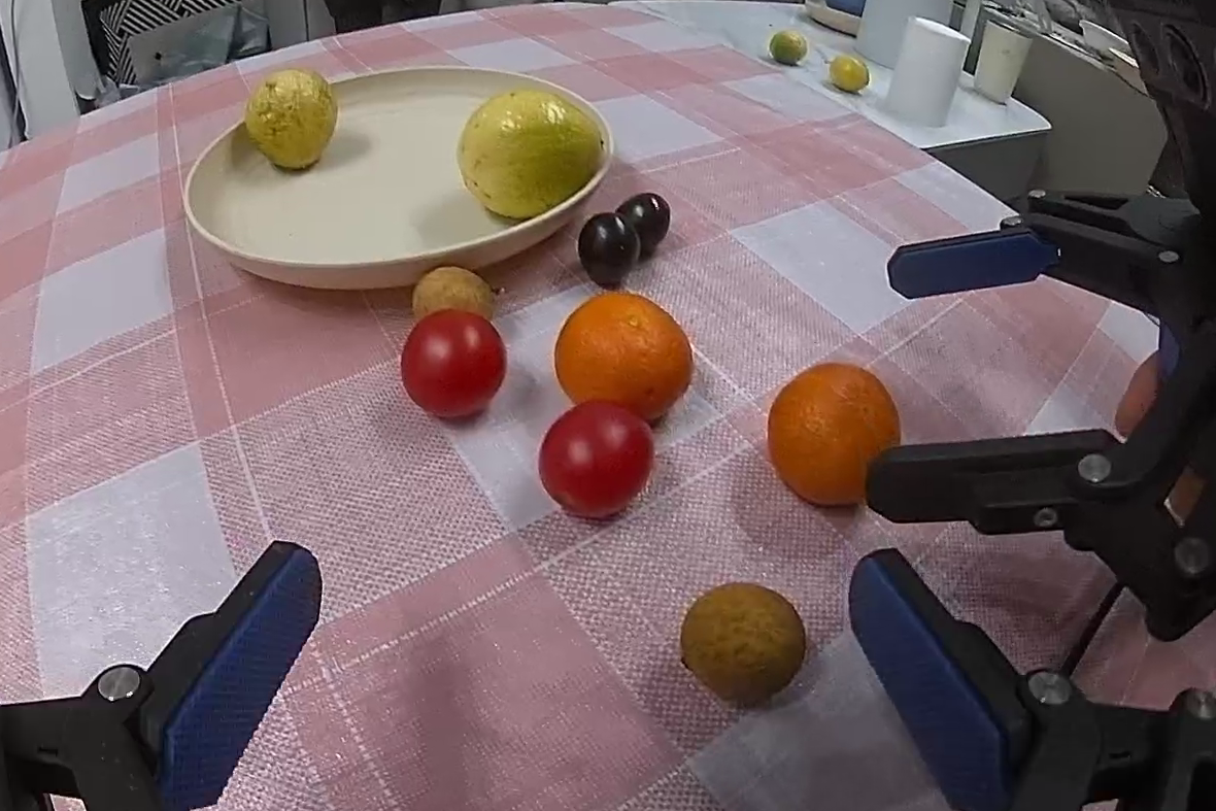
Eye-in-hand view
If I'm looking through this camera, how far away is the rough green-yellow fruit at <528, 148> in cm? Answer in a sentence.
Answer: It's about 26.2 cm away.
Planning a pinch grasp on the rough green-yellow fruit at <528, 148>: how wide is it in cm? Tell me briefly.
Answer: 6.2 cm, roughly.
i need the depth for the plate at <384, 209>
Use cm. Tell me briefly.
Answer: About 31.1 cm from the camera.
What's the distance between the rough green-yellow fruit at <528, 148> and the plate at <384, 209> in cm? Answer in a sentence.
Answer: It's about 9.4 cm.
